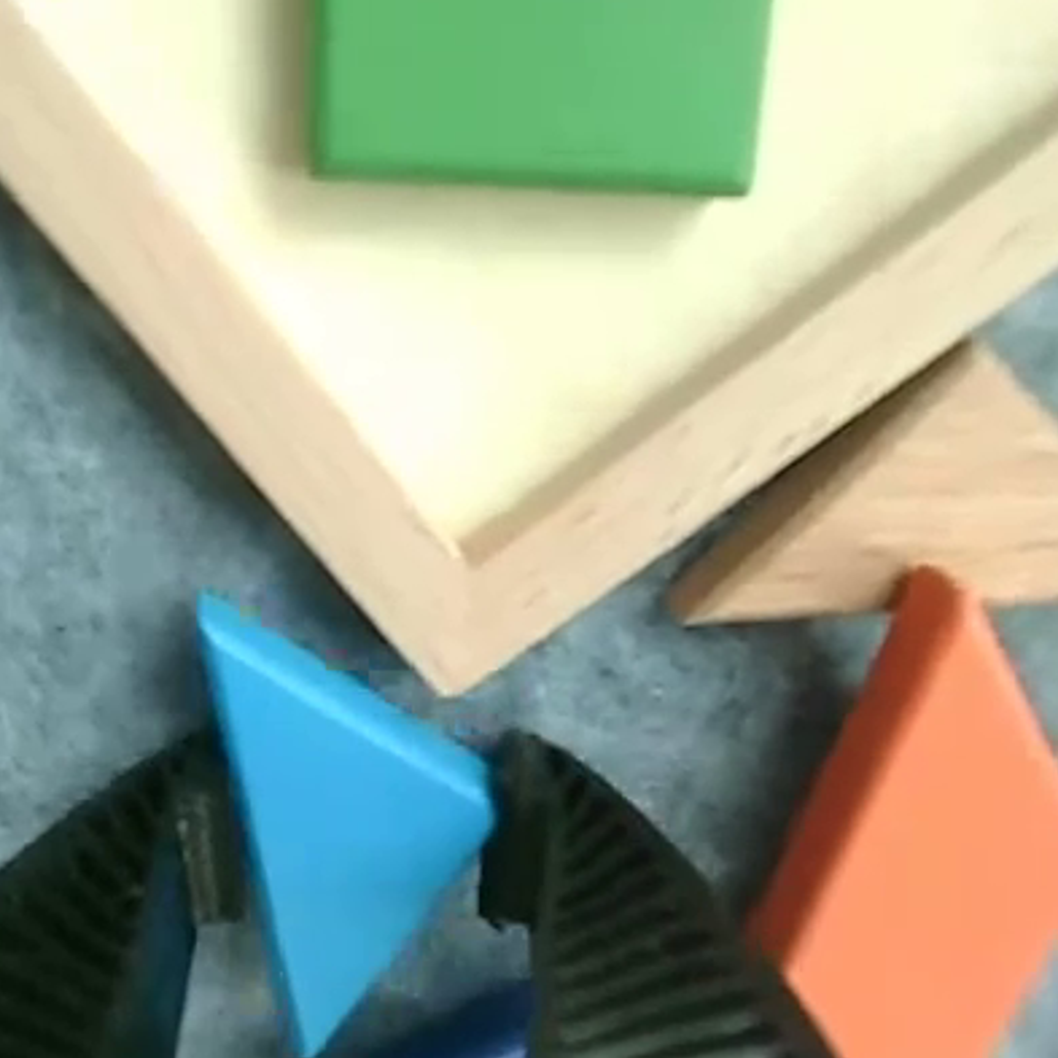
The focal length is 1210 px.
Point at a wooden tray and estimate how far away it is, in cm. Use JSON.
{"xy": [162, 297], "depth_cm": 10.1}
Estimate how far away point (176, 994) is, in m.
0.103
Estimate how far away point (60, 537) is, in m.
0.115
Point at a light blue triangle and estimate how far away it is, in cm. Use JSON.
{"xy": [348, 843], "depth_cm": 10.8}
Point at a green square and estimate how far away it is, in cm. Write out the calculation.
Location: (542, 33)
Edge pixels: (313, 45), (765, 45)
Span in pixels = 765 - 313 = 452 px
Real span: about 3.5 cm
Distance from the camera = focal length * real span / span in pixels = 1210 * 3.5 / 452 = 9.4 cm
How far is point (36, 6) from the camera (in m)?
0.099
